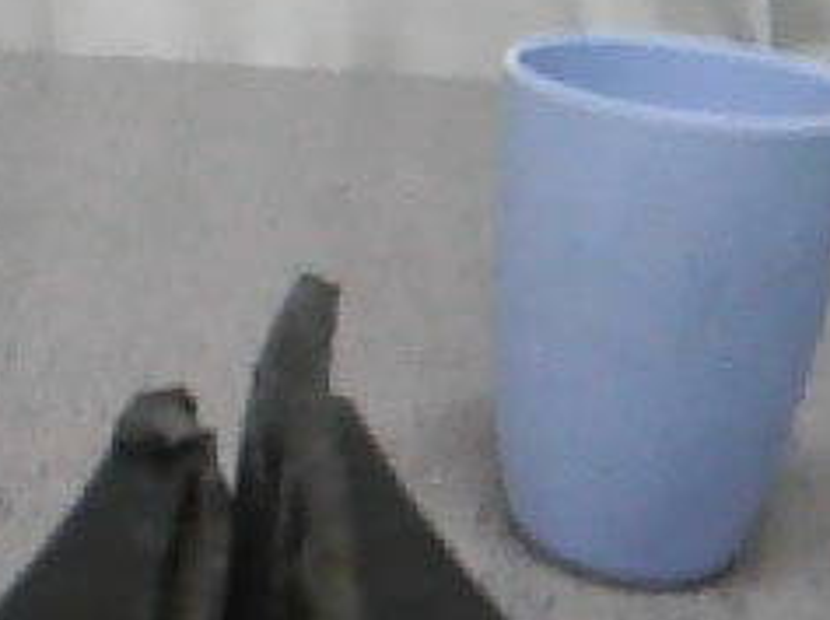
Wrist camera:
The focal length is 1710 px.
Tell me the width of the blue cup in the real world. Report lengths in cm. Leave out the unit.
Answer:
6.8
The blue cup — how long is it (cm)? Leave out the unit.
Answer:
12.6
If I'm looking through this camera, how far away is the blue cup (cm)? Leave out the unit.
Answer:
34.0
